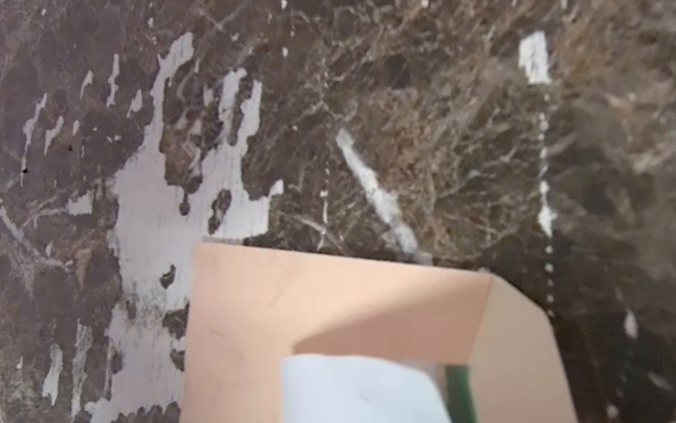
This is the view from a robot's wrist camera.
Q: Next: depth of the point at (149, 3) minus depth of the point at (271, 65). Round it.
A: About 6 cm
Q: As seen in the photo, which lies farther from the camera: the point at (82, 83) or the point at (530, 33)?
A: The point at (82, 83)
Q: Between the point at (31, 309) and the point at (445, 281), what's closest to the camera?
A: The point at (445, 281)
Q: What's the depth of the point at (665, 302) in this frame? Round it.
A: About 10 cm
